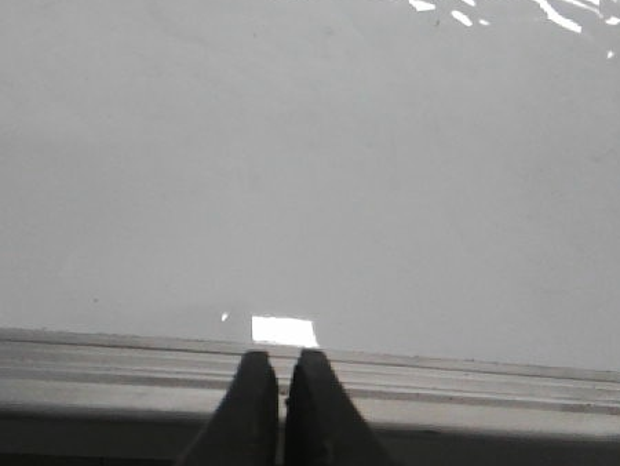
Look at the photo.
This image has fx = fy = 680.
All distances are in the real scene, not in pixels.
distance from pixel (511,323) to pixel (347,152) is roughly 2.7 inches
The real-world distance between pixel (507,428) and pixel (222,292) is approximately 3.3 inches.
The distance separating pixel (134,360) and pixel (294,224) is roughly 2.2 inches.
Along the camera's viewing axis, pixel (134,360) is 6.8 inches out.
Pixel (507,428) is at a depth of 7.3 inches.
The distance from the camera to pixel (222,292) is 7.2 inches.
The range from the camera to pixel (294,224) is 7.4 inches.
